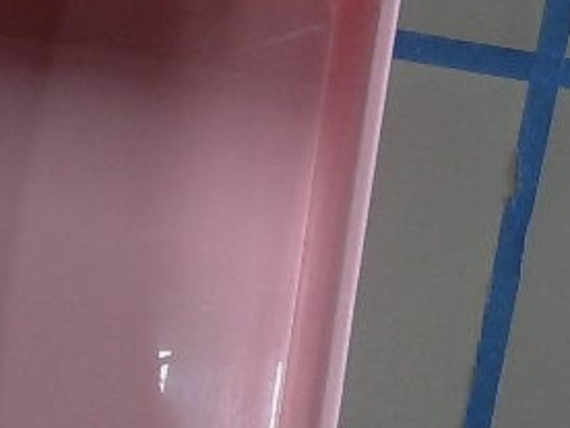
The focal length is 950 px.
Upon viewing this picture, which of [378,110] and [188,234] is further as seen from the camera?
[188,234]

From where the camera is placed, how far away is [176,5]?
321mm

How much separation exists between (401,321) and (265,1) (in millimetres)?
122

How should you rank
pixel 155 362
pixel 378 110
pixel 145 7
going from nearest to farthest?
1. pixel 378 110
2. pixel 145 7
3. pixel 155 362

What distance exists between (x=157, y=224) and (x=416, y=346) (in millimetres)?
101

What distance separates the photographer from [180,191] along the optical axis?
0.332 metres

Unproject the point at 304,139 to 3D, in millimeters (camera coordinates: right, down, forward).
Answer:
(7, -26, 329)

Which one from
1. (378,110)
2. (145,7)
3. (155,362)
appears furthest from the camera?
(155,362)

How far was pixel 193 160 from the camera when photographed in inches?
12.98

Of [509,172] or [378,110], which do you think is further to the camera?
[509,172]

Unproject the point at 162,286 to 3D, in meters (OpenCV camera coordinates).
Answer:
(-0.043, 0.025, 0.338)

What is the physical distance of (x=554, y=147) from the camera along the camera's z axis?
33.0 centimetres

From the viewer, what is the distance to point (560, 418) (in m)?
0.347

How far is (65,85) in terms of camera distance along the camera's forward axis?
326 millimetres

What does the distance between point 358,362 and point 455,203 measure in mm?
67

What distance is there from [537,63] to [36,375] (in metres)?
0.207

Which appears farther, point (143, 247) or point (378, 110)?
point (143, 247)

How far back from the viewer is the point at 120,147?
329 millimetres

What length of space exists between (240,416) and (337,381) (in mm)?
115

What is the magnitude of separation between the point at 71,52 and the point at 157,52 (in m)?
0.029

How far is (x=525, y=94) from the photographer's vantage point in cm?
32.7

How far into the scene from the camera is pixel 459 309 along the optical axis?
0.340m

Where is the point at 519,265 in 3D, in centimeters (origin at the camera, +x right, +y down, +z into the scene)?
(8.3, 1.8, 33.8)
